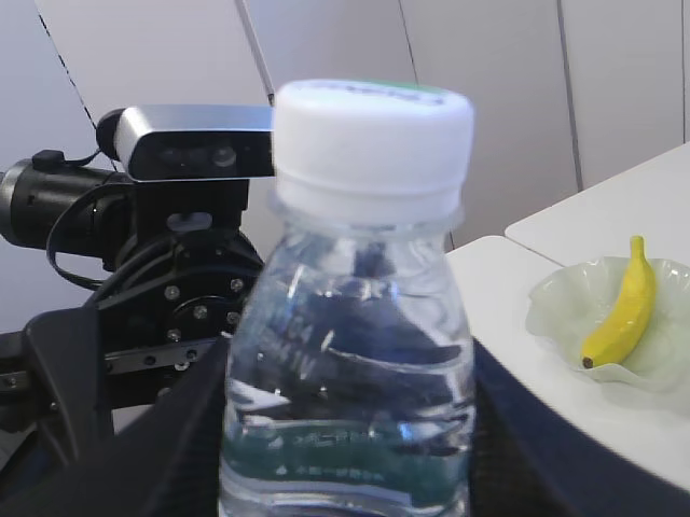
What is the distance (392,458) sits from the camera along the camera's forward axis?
0.275 feet

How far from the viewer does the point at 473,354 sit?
0.344 ft

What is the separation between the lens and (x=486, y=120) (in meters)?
1.50

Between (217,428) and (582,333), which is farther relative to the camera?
(582,333)

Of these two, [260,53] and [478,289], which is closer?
[478,289]

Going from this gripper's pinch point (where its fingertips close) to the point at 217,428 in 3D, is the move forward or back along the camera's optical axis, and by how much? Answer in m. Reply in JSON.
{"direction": "back", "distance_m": 0.029}

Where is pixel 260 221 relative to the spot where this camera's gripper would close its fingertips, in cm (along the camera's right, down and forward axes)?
(-22.0, -6.7, 122.8)

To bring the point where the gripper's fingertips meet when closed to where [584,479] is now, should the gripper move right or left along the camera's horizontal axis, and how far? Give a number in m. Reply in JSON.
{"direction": "right", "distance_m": 0.031}

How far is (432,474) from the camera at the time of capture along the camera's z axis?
0.281 ft

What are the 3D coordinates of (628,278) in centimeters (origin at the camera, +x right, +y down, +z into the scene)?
(35.0, 5.1, 66.4)

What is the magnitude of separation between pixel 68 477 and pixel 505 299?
75.6 cm

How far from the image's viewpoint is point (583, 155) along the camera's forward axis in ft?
5.19

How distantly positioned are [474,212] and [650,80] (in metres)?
0.56

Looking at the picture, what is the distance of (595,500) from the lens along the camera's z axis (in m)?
0.06

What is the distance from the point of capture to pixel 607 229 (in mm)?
869

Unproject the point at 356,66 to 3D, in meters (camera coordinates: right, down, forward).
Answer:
(0.023, -0.425, 1.316)

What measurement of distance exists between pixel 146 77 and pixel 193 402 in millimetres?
1225

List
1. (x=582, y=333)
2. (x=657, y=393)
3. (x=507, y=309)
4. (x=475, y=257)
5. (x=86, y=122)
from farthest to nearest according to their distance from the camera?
(x=86, y=122) → (x=475, y=257) → (x=507, y=309) → (x=582, y=333) → (x=657, y=393)

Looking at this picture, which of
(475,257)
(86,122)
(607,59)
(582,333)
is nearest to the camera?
(582,333)

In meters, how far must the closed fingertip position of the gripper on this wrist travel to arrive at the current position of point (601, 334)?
0.56

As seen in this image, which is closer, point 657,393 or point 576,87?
point 657,393

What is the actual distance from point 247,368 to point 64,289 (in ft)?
4.44

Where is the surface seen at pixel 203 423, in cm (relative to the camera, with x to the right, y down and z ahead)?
(-2.3, 3.0, 8.5)

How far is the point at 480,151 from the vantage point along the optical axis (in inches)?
60.17

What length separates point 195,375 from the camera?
97 mm

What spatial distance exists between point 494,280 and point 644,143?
0.81 m

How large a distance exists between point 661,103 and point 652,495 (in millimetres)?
1438
